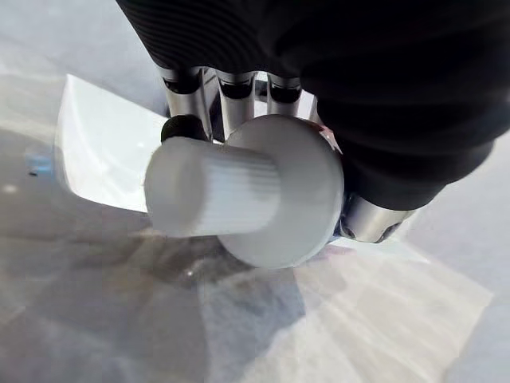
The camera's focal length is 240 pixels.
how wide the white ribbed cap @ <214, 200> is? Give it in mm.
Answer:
around 25 millimeters
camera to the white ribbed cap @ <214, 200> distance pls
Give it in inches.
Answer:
around 2.4 inches
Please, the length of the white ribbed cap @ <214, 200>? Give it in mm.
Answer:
around 47 millimeters
